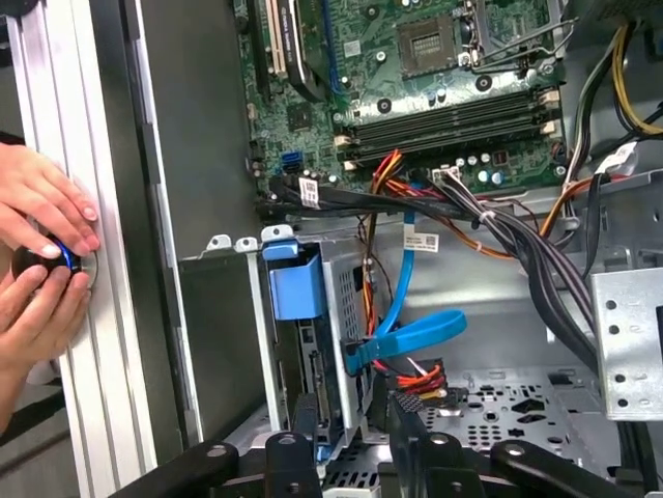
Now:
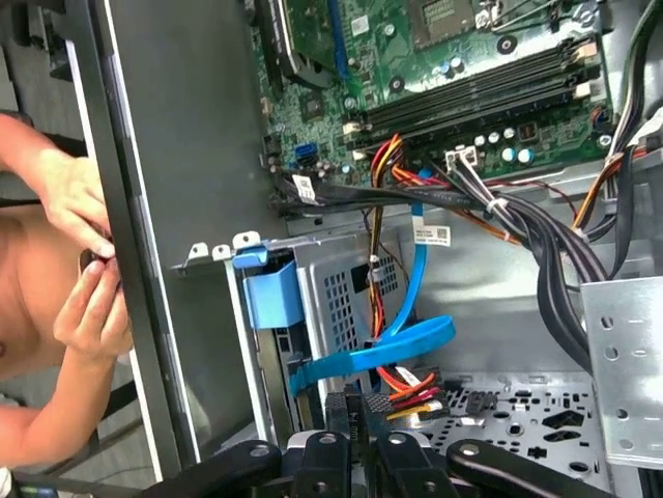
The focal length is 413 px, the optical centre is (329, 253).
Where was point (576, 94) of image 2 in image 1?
[543, 131]
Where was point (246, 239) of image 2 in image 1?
[276, 231]
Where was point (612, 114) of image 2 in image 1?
[566, 150]
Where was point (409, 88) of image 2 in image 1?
[396, 110]
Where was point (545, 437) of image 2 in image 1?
[518, 420]
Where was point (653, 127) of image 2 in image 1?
[619, 159]
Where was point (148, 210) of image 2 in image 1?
[167, 199]
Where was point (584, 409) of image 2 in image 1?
[542, 397]
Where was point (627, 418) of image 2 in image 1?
[624, 382]
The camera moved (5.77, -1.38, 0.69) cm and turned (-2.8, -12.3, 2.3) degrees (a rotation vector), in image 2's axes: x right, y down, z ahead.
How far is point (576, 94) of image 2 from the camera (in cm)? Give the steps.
In image 1: (543, 131)
Lens distortion: small
Without the rotation = (543, 131) rotated by (2.8, 12.3, -2.3) degrees = (670, 76)
Disparity in x = 670 − 576 = 94 px
Pixels from centre = 670 − 329 = 341 px
Depth = (focal length × move right − pixels from centre × move ahead) / disparity = (413 × 5.77 − 341 × 0.69) / 94 = (2383.01 − 235.29) / 94 = 2147.72 / 94 = 22.8 cm
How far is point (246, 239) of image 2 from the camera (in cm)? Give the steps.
In image 1: (276, 231)
Lens distortion: small
Without the rotation = (276, 231) rotated by (2.8, 12.3, -2.3) degrees = (364, 211)
Disparity in x = 364 − 246 = 118 px
Pixels from centre = 364 − 329 = 35 px
Depth = (focal length × move right − pixels from centre × move ahead) / disparity = (413 × 5.77 − 35 × 0.69) / 118 = (2383.01 − 24.15) / 118 = 2358.86 / 118 = 20.0 cm
